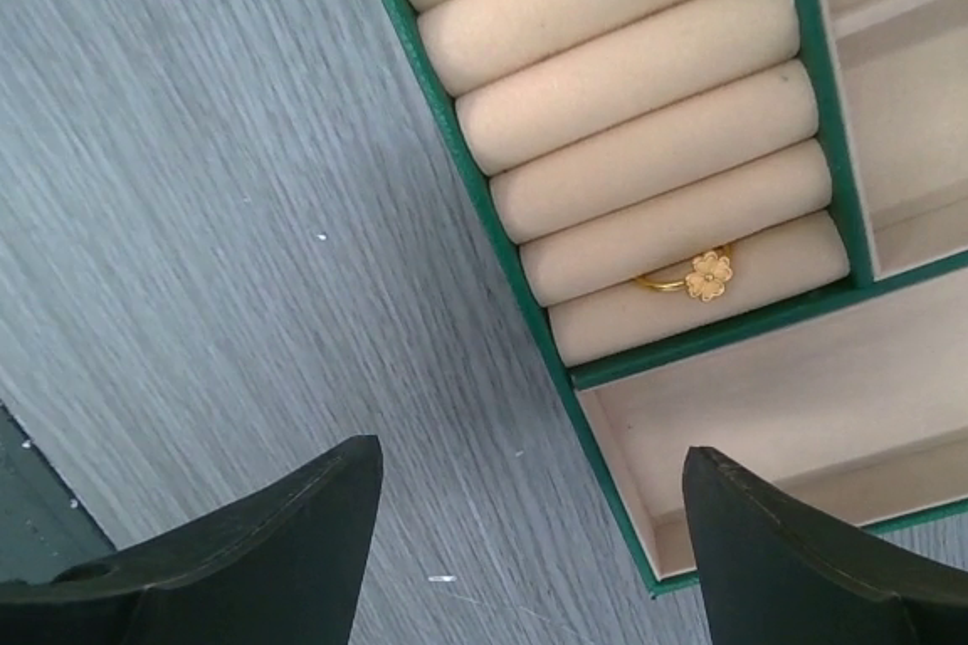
Q1. how far the box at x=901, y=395 from gripper fingers
(in inches) Roughly is fine. Tell me briefly.
A1. Roughly 4in.

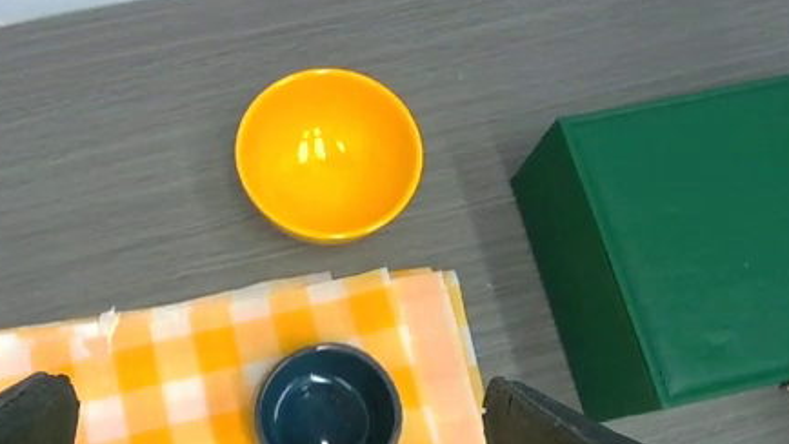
Q2. how far the box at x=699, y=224 from gripper fingers
(in inches) Roughly is fine. Tell me briefly.
A2. Roughly 13in.

